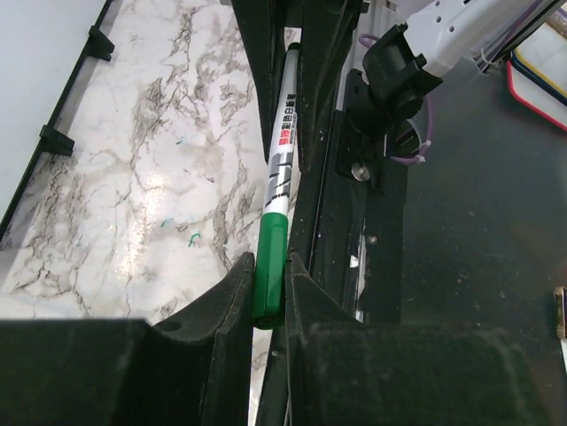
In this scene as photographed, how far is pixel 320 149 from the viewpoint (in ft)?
1.62

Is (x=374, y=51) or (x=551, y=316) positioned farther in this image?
(x=551, y=316)

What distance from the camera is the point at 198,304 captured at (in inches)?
3.46

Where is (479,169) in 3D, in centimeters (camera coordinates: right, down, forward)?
(32.6, -8.1, 57.9)

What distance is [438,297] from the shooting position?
462 millimetres

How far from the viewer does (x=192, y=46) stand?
477 mm

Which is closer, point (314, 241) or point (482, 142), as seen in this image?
point (314, 241)

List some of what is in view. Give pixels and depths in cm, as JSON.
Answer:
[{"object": "green cap", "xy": [269, 266], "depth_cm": 12.2}, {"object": "whiteboard", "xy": [27, 89], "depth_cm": 33.1}]

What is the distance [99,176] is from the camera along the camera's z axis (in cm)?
37.4

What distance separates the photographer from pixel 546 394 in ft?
1.52

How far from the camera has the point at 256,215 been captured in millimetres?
419

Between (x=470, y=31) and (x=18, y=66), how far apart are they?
443 millimetres

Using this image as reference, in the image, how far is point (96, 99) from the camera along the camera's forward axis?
403 millimetres

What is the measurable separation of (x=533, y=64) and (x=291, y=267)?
0.83 metres

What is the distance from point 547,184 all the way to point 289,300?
721mm

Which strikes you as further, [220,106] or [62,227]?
[220,106]

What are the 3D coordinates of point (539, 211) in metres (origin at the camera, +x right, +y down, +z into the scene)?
(0.439, -0.010, 0.593)

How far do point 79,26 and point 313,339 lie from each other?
48.1 cm
